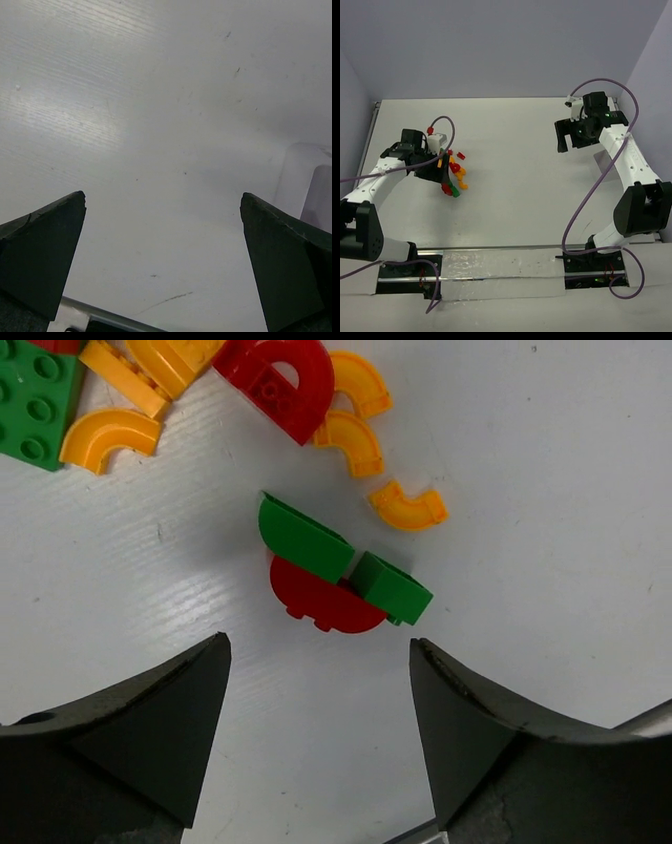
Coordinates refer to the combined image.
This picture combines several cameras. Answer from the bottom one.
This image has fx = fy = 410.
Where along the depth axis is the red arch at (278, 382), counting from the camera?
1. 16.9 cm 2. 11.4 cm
1
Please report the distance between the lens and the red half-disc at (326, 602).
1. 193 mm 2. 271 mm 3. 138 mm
1
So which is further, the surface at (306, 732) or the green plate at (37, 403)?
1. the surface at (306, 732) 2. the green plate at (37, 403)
1
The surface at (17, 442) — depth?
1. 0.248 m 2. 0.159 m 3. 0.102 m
2
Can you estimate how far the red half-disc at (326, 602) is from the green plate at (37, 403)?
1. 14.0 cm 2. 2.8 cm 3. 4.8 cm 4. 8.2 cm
1
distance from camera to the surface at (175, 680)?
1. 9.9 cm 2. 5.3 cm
1
